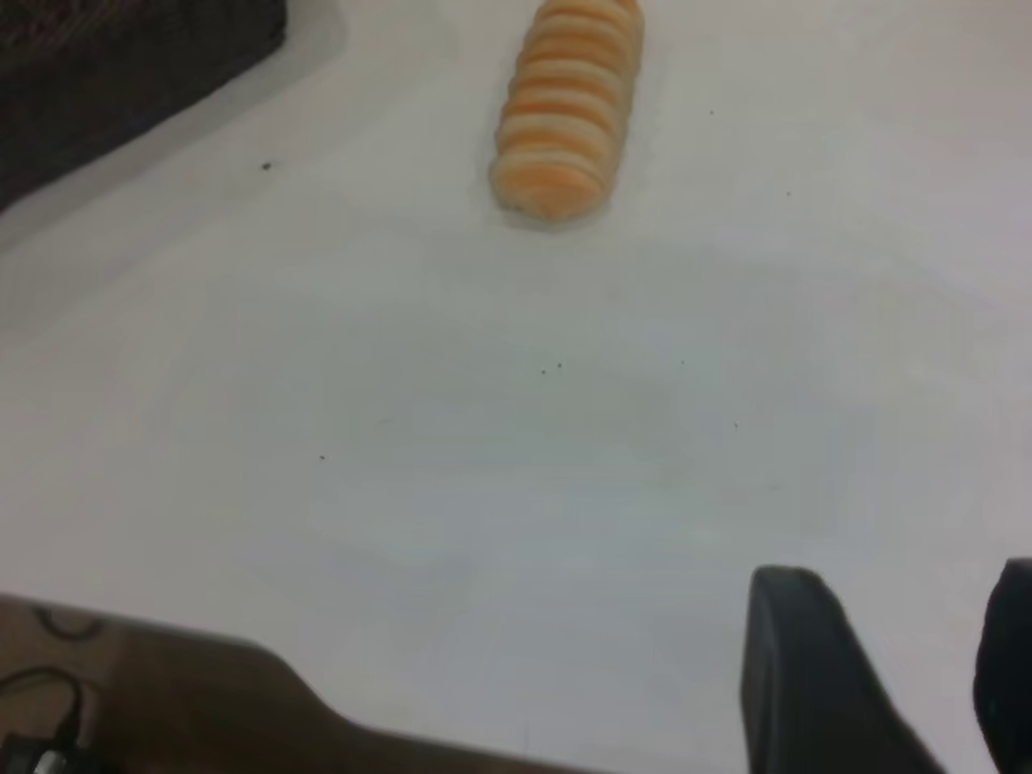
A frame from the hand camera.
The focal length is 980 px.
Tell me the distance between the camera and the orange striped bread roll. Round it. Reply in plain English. The depth is 0.48 meters.
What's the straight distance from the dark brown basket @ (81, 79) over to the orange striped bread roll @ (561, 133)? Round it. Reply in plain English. I get 0.23 meters.
